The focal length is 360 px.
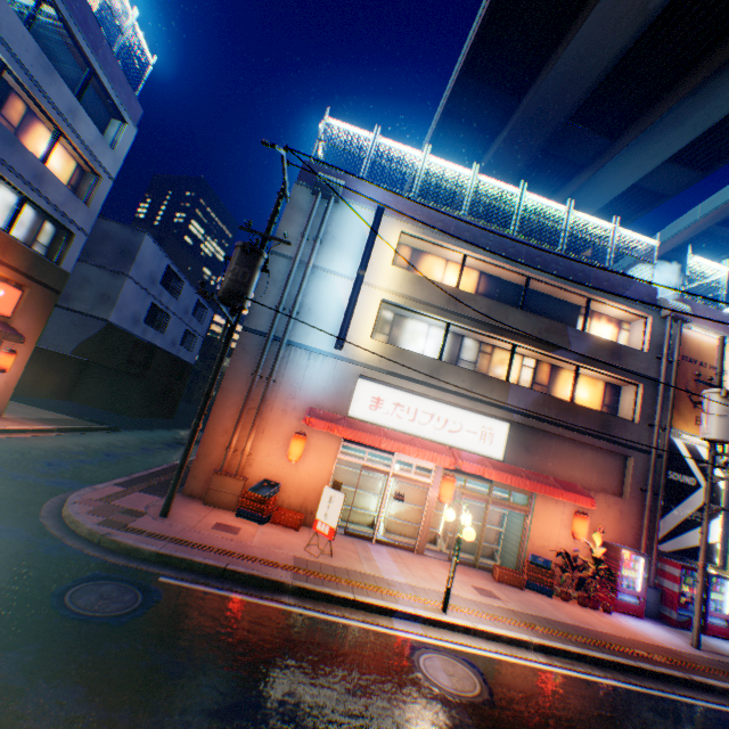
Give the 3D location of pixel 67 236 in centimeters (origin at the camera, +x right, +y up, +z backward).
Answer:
(-1324, 572, -1627)

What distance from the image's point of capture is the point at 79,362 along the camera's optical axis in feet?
88.7

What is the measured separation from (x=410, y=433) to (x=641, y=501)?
9438 millimetres

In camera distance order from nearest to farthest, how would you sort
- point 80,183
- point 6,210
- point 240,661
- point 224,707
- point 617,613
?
1. point 224,707
2. point 240,661
3. point 617,613
4. point 6,210
5. point 80,183

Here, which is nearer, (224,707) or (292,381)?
(224,707)

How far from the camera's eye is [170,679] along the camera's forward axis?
14.6ft

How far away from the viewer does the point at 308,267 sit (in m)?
13.0

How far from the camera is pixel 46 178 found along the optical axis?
1402 cm

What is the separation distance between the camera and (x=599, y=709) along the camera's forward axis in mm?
6523

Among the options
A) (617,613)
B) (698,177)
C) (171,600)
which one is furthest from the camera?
(698,177)

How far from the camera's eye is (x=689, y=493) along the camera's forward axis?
46.5 ft

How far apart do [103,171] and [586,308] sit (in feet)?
73.1

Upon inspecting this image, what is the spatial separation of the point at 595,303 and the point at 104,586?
719 inches

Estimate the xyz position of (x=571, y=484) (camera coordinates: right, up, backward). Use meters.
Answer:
(7.58, -4.41, -13.37)

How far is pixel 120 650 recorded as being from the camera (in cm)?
469

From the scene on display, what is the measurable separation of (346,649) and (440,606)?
10.7 ft

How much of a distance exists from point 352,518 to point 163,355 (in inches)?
934

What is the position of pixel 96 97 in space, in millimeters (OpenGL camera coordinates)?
(-11752, 11702, -15969)

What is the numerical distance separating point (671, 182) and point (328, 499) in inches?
1238

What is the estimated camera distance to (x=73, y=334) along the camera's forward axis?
21125 millimetres

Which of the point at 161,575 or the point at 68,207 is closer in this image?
the point at 161,575

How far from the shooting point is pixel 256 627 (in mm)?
6047

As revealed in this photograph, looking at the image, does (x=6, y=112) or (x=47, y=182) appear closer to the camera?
(x=6, y=112)
